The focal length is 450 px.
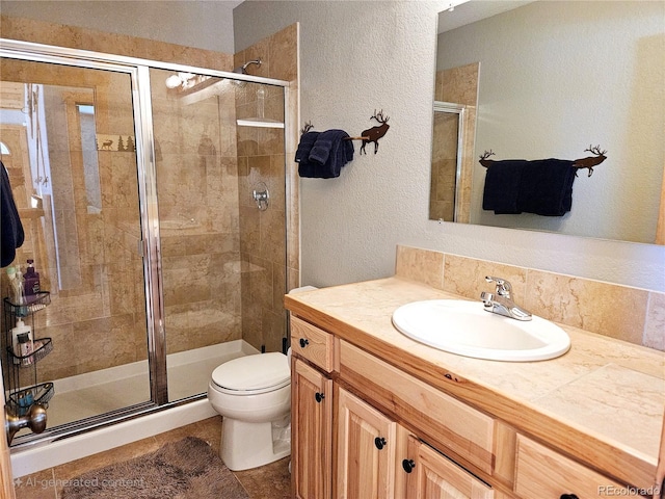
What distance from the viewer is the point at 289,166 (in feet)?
9.01

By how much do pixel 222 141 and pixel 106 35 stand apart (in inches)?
36.5

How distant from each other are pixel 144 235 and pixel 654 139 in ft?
7.52

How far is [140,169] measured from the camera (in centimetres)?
242

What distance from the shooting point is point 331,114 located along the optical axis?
2309 millimetres

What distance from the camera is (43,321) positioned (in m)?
2.61

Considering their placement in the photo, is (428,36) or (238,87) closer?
(428,36)

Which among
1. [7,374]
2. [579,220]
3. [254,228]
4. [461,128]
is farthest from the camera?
[254,228]

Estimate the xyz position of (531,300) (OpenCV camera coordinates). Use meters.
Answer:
(0.65, 0.17, 1.45)

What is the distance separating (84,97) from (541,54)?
236 centimetres

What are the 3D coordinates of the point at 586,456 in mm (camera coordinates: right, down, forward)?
(439, 358, 771)

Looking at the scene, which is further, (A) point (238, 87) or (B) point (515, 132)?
(A) point (238, 87)

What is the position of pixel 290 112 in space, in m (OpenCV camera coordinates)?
(-0.25, -0.82, 2.66)

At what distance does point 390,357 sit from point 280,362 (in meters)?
1.19

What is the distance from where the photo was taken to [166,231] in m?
2.77

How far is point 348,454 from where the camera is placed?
139 cm

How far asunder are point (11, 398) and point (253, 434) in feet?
4.23

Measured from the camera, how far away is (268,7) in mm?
2744

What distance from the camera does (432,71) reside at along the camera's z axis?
1.73m

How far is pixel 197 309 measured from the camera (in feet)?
10.0

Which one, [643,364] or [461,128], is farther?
[461,128]

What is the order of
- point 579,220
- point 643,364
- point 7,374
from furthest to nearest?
point 7,374
point 579,220
point 643,364

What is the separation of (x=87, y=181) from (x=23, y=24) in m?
0.93
